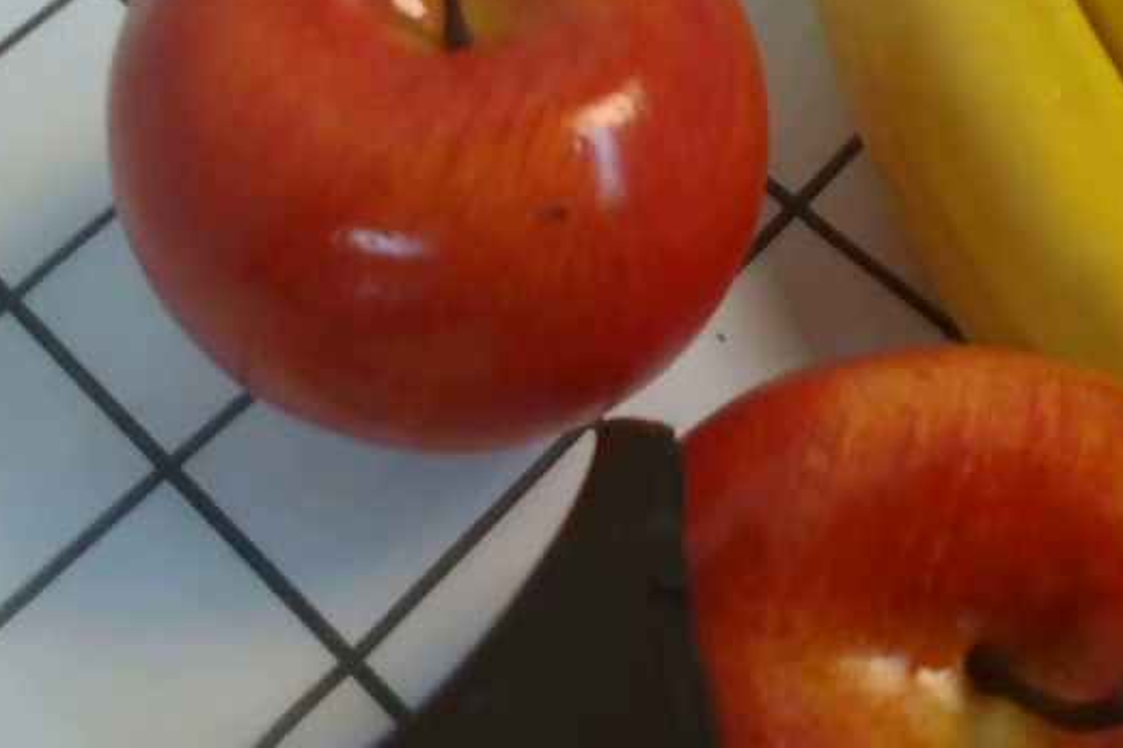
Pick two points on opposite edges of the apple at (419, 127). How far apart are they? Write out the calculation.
Real span ≈ 7.6 cm
Edges: (108, 127), (766, 127)
Span in the image = 766 − 108 = 658 px
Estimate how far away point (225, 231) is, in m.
0.139
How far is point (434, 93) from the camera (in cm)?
13.6
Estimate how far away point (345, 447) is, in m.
0.197
